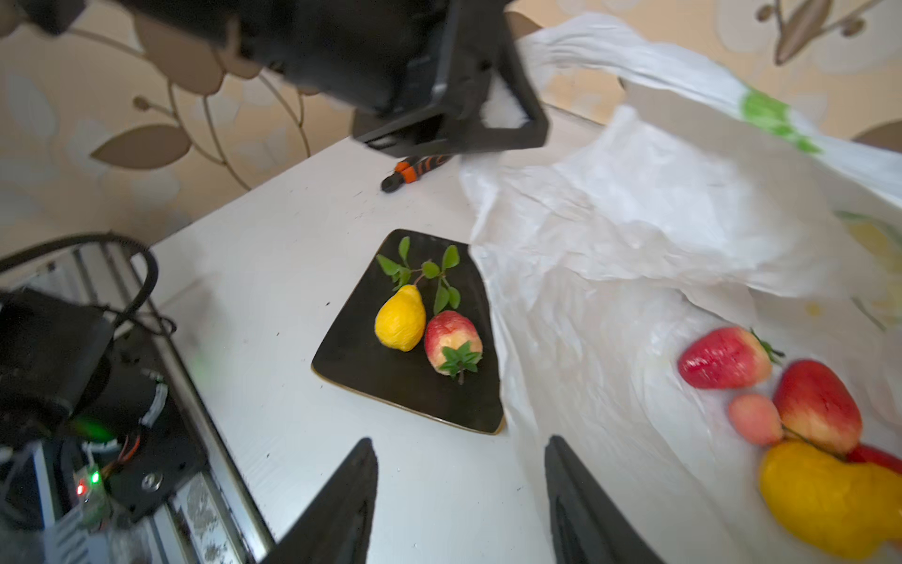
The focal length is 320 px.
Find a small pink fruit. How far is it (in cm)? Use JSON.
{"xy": [753, 410], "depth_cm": 27.5}
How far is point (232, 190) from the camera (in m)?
0.57
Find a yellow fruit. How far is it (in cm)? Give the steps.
Position in the image: (402, 314)
Endpoints: (381, 342), (422, 302)
Apparent span = √((422 − 381)² + (342 − 302)²) = 57 px
Actual span ≈ 5.4 cm
Distance = focal length × actual span / apparent span = 320 × 5.4 / 57 = 30.3 cm
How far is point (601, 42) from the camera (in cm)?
15.9
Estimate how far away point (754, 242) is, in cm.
16.8
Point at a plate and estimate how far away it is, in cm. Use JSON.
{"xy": [390, 374], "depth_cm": 31.9}
